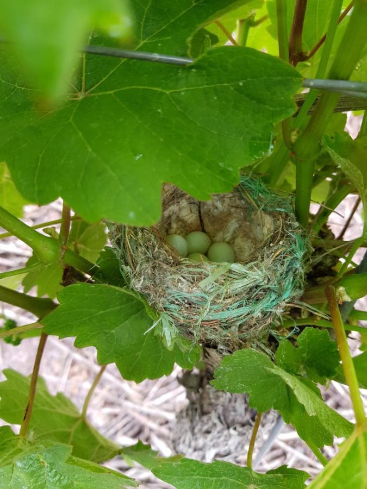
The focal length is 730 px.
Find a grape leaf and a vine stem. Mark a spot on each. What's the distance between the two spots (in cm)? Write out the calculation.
Grape leaf: pixel (112, 329), depth ≈ 40.9 cm
Vine stem: pixel (33, 386), depth ≈ 42.1 cm
Offset across the image ≈ 5.8 cm
Depth offset = 42.1 - 40.9 = 1.2 cm
Distance = √(offset across the image² + depth offset²) = √(5.8² + 1.2²) = 5.9 cm
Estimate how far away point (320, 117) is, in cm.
33.9
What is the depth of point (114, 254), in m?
0.431
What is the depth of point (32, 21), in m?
0.200
